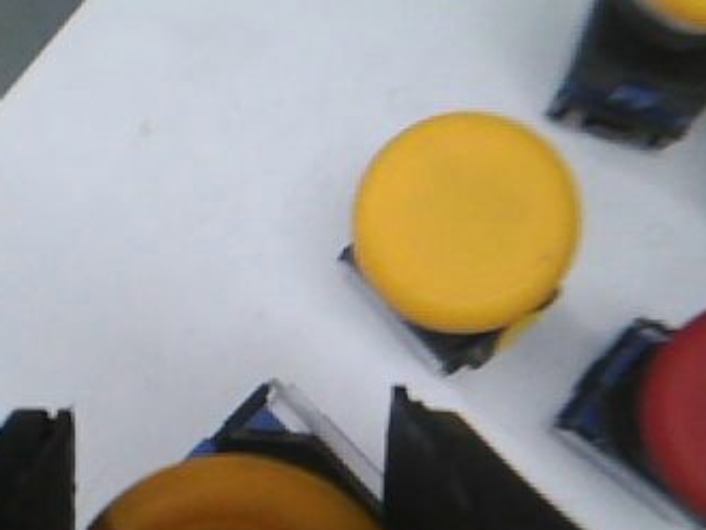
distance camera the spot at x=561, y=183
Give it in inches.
7.1 inches.
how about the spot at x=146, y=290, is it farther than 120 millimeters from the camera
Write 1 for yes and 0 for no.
1
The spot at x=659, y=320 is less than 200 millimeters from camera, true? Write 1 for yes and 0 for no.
0
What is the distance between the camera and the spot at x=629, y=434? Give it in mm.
209 millimeters.
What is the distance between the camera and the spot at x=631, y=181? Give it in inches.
10.2 inches.
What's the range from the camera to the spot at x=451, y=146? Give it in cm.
18.2 centimeters.
